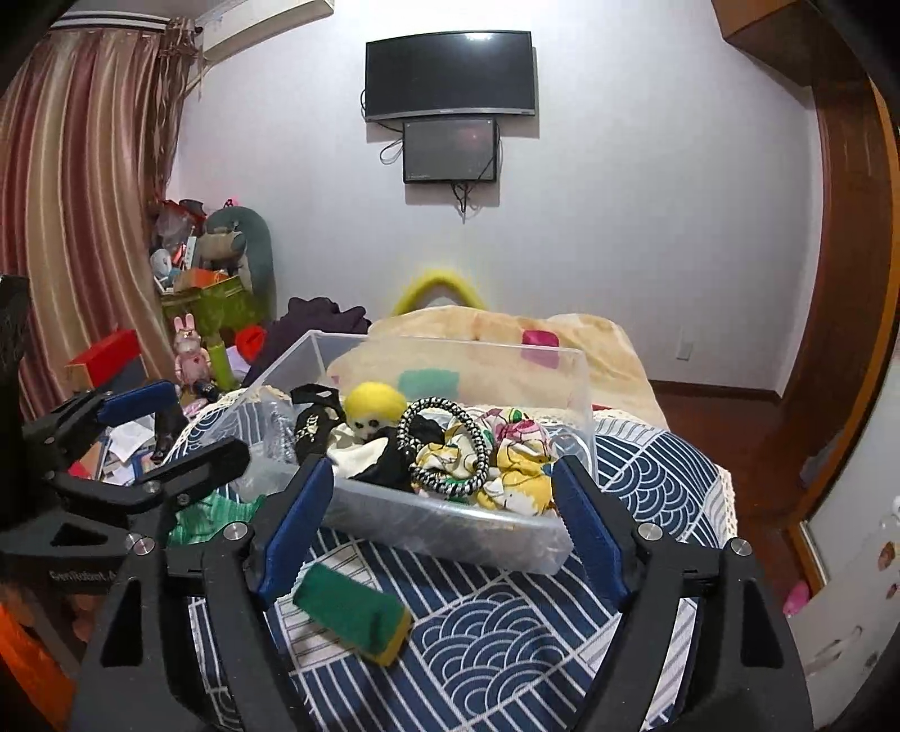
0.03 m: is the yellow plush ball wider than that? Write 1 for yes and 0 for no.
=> 1
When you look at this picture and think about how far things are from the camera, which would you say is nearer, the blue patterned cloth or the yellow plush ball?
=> The blue patterned cloth
